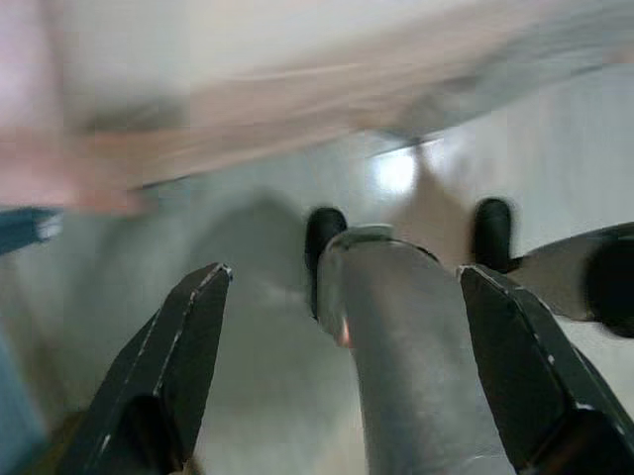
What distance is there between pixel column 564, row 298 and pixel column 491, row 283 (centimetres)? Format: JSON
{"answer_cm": 34.8}
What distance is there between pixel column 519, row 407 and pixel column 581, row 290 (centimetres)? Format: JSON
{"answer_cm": 34.2}
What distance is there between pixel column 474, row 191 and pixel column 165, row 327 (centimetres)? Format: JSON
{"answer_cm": 64.3}
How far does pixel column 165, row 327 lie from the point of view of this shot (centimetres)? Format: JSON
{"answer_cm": 7.6}
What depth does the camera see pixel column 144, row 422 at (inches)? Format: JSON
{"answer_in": 2.7}
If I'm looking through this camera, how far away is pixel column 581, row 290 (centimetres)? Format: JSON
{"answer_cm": 35.9}
